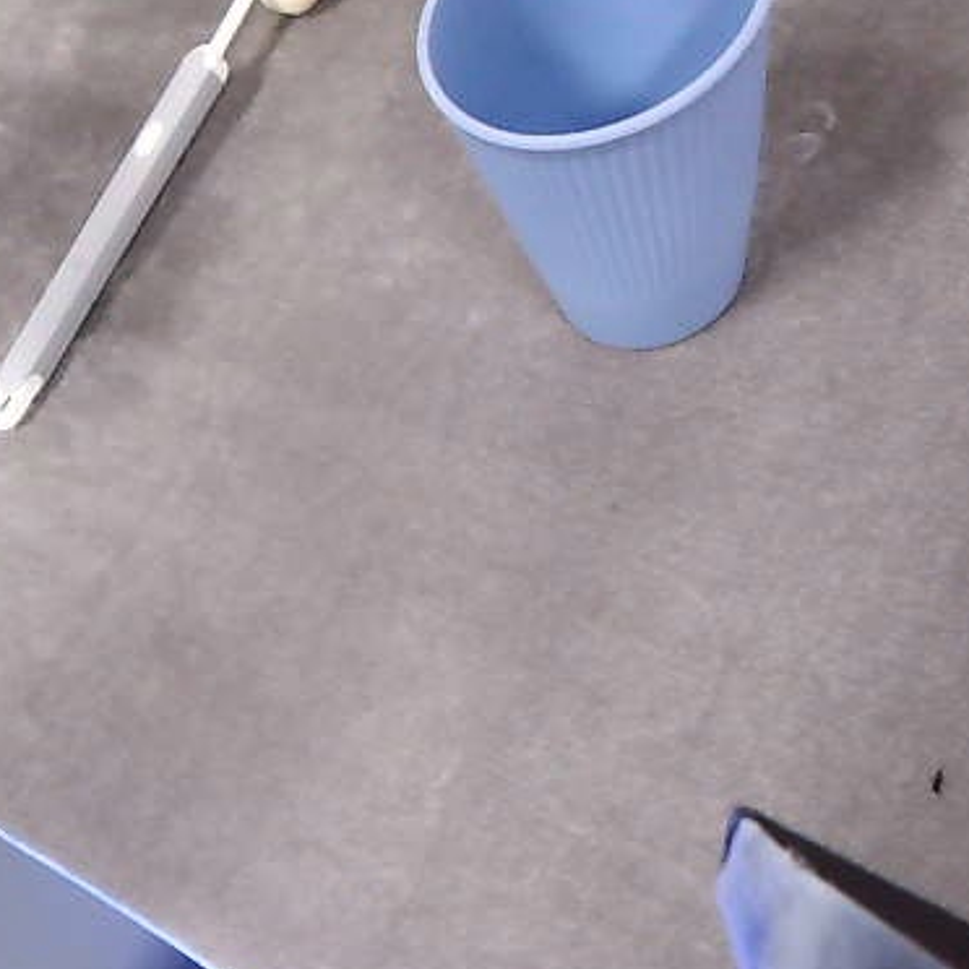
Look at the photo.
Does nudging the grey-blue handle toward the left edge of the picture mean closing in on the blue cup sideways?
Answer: No.
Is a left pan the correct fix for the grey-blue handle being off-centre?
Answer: Yes.
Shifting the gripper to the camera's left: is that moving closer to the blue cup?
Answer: No.
